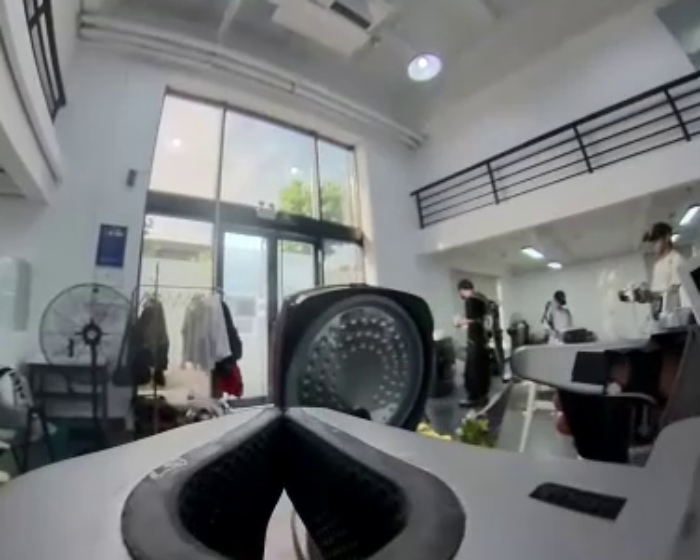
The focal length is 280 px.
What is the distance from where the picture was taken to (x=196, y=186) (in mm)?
3107

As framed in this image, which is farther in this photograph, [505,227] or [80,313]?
[505,227]

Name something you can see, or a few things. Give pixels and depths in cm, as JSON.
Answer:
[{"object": "lid", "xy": [356, 350], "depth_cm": 38.3}]

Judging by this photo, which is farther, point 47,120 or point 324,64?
point 324,64

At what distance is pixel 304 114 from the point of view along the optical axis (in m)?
4.156

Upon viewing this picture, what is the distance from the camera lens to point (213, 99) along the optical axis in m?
3.374

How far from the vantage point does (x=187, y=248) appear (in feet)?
9.721

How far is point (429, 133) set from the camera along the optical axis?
536.2 centimetres

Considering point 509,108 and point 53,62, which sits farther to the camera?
point 509,108

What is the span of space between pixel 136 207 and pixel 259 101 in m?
2.505

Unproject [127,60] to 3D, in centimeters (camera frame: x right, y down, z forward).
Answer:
(-272.6, -295.8, 235.1)

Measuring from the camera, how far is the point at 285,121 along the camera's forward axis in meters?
4.205

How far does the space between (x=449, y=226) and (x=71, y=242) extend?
543.8 cm

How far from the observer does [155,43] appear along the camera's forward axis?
232.0 cm

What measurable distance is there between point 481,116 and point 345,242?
3.312 metres

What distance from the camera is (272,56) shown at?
3.668 metres

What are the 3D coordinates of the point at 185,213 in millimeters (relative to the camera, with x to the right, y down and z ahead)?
(-1967, -830, 2976)

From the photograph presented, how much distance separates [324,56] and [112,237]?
14.886 ft
